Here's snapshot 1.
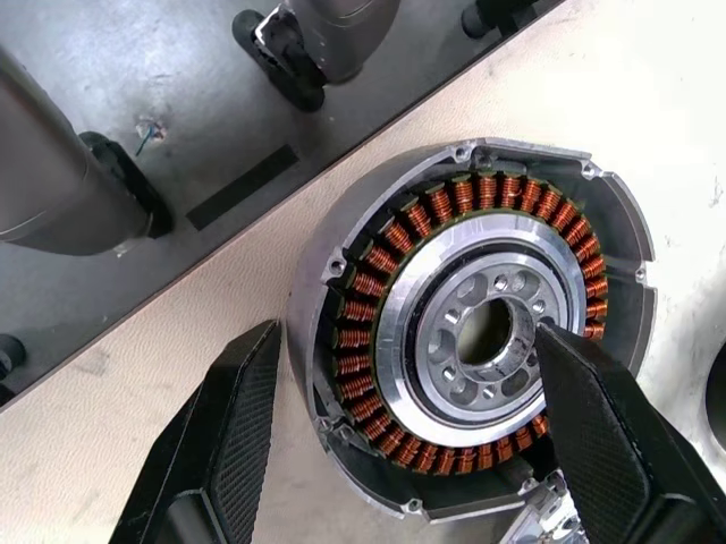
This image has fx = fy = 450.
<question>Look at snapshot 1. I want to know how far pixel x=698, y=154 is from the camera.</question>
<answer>15.1 centimetres</answer>
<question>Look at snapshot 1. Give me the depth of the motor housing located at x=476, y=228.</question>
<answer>10.0 centimetres</answer>
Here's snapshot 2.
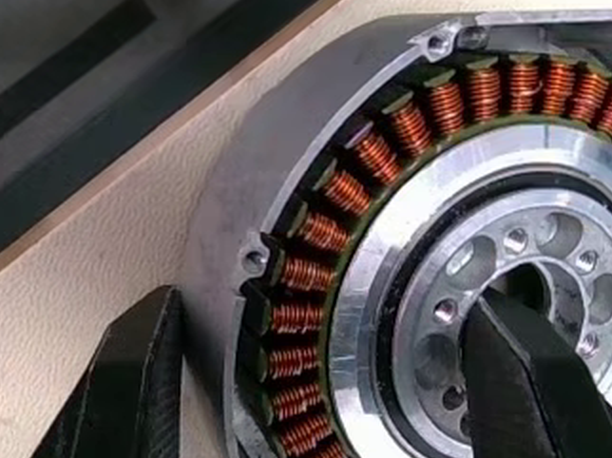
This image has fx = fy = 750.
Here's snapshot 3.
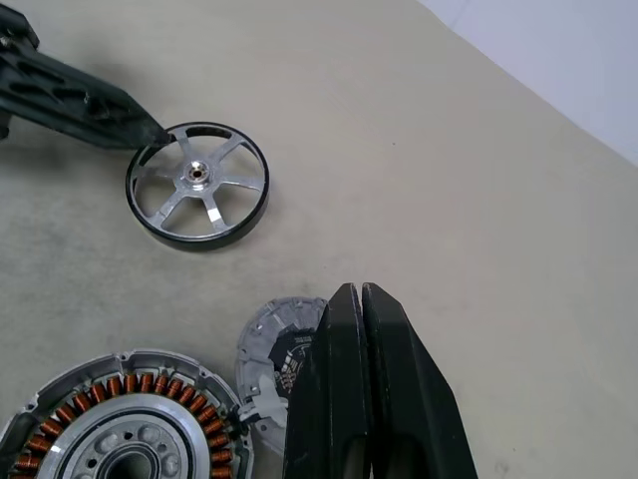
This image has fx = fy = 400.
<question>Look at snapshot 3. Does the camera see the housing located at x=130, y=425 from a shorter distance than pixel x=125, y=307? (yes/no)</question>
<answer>yes</answer>
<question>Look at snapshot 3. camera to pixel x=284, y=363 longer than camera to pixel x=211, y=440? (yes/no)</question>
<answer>yes</answer>
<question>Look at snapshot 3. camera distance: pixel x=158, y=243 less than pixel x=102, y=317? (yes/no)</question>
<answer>no</answer>
